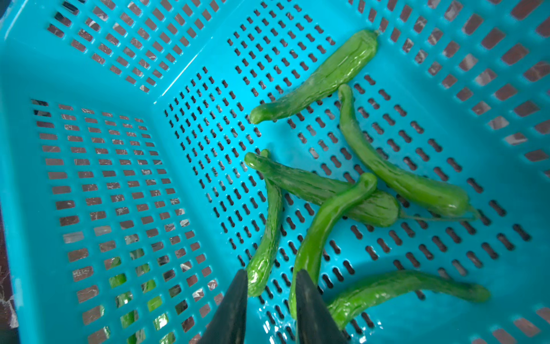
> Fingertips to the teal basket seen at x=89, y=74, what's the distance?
22.3 cm
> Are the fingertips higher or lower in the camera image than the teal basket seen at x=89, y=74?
lower
